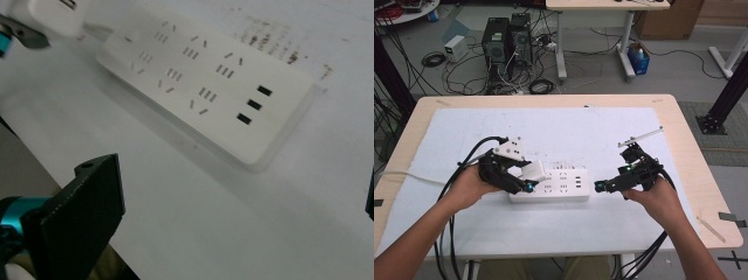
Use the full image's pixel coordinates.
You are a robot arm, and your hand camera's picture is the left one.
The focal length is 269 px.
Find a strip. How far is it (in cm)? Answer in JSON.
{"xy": [214, 80], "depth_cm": 23.1}
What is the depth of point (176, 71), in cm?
24.7
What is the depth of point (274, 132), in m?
0.201
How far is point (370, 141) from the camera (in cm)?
20.5
